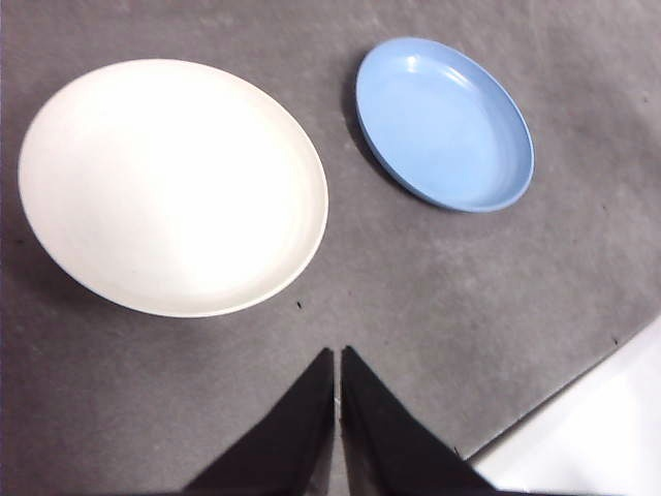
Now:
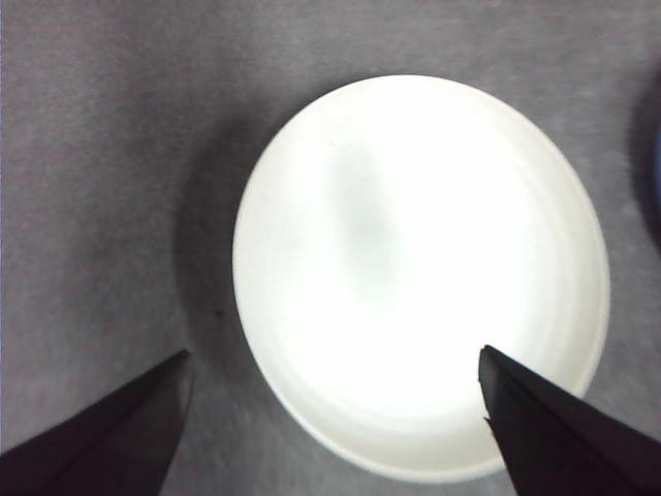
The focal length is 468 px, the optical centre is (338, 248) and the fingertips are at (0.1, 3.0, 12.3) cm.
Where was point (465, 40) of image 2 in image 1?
[206, 44]
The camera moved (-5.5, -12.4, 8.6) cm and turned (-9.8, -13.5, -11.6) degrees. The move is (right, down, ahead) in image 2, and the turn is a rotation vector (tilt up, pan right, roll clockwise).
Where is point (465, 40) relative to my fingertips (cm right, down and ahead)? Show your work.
Same point in image 1: (206, 44)
Lens distortion: small
With the camera's turn undone = (206, 44) rotated by (9.8, 13.5, 11.6) degrees = (367, -65)
Disparity in y = -65 - 40 = -105 px
Pixels from centre = -65 - 248 = -313 px
Depth = (focal length * move down - pixels from centre * move ahead) / disparity = (468 * (-12.4) - (-313) * 8.6) / (-105) = (-5803.2 - (-2691.8)) / (-105) = -3111.4 / (-105) = 29.6 cm
Right of the camera = (x - centre x) * depth / focal length = (465 - 338) * 29.6 / 468 = 8.0 cm
Down from the camera = (y - centre y) * depth / focal length = (40 - 248) * 29.6 / 468 = -13.2 cm
From the fingertips = (right, down, depth) - fingertips = (8.0, -13.2, 29.6) - (0.1, 3.0, 12.3) = (7.9, -16.2, 17.3) cm
Is that point where the fingertips would close? no
